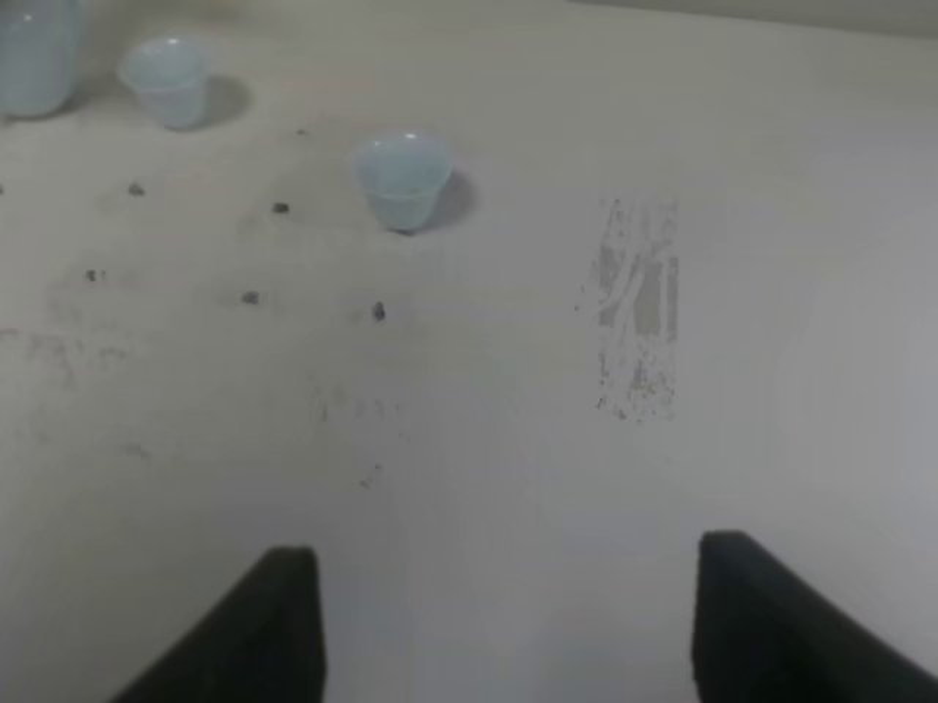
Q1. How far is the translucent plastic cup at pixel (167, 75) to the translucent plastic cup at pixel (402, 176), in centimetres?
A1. 18.8

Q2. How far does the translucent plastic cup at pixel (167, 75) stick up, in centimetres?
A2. 4.3

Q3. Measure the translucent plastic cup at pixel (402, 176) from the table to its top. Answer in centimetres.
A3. 4.5

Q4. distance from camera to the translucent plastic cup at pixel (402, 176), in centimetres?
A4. 52.8

